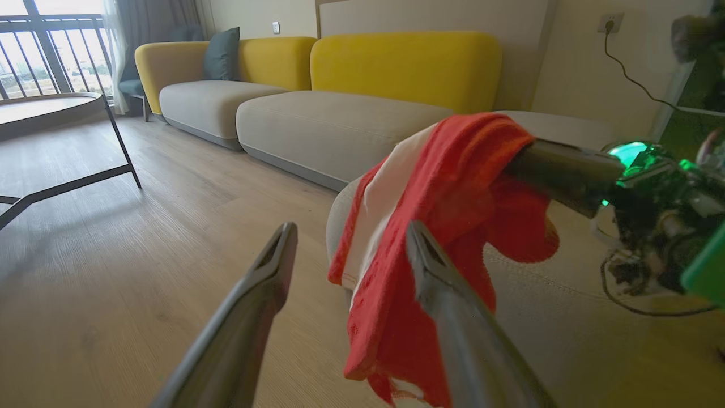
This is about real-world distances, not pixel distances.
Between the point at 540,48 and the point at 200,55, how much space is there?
243.4 cm

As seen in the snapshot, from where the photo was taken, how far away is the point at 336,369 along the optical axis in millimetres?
596

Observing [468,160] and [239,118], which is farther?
[239,118]

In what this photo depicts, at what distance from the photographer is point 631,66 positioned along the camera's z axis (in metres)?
1.138

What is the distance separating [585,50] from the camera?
4.000 feet

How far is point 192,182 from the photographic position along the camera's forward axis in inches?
54.77

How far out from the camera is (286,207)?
117.6 cm

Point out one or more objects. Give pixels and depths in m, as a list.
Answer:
- cloth (452, 187): 0.127 m

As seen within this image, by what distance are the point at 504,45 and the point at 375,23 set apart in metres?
0.766

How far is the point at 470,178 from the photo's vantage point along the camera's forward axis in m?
0.126

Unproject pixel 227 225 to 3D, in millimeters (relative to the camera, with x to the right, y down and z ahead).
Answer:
(-509, 120, 1066)

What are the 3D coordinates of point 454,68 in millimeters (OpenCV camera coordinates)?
(418, -558, 1210)

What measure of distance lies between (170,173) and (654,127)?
2367 millimetres

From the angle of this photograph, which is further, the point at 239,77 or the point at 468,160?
the point at 239,77

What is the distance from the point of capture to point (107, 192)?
1.310 metres

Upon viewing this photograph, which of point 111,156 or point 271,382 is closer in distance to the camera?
point 271,382

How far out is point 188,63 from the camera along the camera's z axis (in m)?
2.229

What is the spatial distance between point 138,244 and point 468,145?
1211mm
